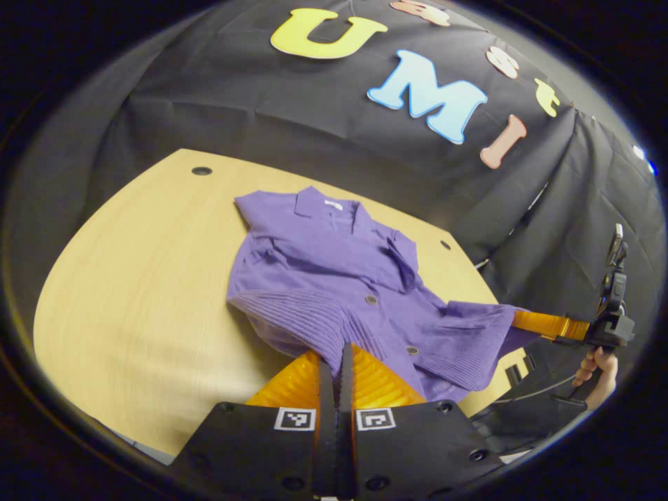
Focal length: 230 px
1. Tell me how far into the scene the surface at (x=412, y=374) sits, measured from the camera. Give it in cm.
18.9 cm.
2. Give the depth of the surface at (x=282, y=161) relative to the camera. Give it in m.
0.686 m.
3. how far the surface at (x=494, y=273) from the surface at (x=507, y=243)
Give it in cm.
17.9 cm.
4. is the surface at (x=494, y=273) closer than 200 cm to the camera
Yep.
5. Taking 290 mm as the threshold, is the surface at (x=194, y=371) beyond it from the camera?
Nope.
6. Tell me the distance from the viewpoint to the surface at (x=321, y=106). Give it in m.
0.563 m.
